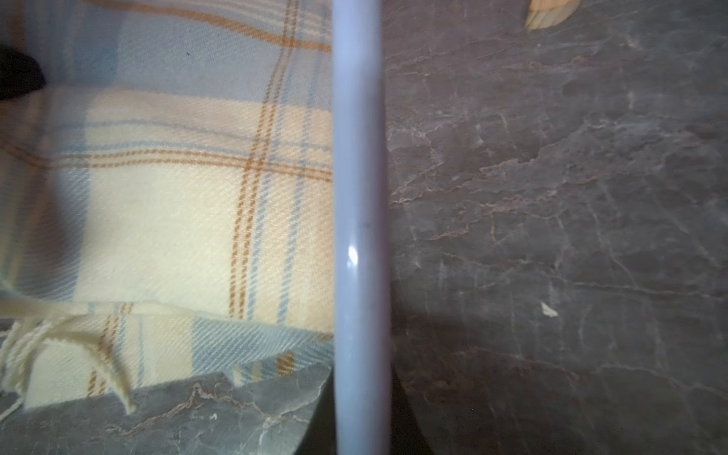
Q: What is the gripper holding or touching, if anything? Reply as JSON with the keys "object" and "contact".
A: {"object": "glossy pale blue-lavender rod", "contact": "appears to be held, but the grip itself is not clearly visible"}
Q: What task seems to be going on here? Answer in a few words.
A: Probably moving a rod-shaped object; the goal is unclear
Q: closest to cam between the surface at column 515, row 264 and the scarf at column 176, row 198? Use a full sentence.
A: In the depth comparison of the surface at column 515, row 264 and the scarf at column 176, row 198, the closer one is the scarf at column 176, row 198.
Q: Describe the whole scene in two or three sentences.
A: A folded plaid cloth with a fringe, in cream, light blue and orange-brown, lies on a dark grey, stone-like surface with pale veins. A glossy pale blue-lavender rod runs from top to bottom through the middle of the view, very close to the camera. Part of a light wooden object shows at the top right, and something black is at the left edge.
